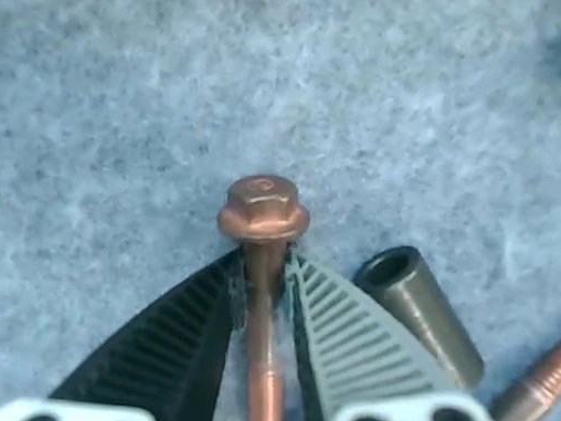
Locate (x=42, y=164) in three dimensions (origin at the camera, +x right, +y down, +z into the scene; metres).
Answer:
(-0.057, -0.011, 0.117)

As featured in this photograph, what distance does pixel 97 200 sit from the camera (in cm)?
12.0

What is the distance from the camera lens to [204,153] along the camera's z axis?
0.385 feet

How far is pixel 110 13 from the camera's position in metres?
0.108

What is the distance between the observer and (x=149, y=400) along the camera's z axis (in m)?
0.084

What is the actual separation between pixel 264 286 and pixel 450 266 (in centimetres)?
4.7

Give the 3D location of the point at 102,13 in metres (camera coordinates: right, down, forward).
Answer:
(-0.040, -0.044, 0.108)

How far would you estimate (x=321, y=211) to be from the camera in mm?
122

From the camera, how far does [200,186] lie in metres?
0.119

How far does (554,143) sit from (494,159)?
1.4 cm

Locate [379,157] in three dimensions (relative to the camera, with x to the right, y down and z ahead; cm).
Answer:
(2.3, -1.3, 11.8)

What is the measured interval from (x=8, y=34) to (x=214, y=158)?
54 millimetres

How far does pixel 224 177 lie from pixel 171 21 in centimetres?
3.7

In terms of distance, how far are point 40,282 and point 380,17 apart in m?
0.105

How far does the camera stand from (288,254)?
0.393ft

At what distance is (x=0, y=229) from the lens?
12.2cm

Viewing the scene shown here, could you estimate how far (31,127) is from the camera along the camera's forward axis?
0.377 ft

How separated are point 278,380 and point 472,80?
86mm
